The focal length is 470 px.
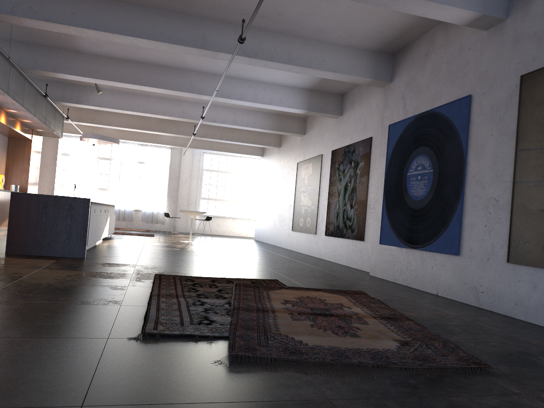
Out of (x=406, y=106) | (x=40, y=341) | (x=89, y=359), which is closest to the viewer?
(x=89, y=359)

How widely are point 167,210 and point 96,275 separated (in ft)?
52.0

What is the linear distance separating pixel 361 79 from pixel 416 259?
11.1 ft

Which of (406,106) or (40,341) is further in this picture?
(406,106)

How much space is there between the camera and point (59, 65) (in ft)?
32.3

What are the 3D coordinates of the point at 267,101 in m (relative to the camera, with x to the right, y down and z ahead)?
(-0.10, -2.33, 10.85)

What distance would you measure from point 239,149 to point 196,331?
1646 centimetres

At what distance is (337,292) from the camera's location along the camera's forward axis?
5.79m

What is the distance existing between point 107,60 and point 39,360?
871 centimetres

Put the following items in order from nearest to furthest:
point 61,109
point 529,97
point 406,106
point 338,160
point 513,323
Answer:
point 513,323 → point 529,97 → point 406,106 → point 338,160 → point 61,109

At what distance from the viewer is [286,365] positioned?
108 inches

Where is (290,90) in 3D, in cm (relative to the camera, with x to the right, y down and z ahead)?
(42, -262, 1097)

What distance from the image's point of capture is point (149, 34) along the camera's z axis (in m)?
7.44

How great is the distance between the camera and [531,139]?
501 centimetres

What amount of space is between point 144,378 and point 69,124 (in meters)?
17.5

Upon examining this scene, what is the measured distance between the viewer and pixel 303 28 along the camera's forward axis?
7651 mm

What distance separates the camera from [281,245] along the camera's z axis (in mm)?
15640

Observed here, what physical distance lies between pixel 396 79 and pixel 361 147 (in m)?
2.00

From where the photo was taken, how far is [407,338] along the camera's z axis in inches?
139

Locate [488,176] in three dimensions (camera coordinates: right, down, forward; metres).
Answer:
(2.63, -0.33, 5.65)

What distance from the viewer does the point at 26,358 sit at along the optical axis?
8.37ft

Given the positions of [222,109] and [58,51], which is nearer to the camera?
[58,51]
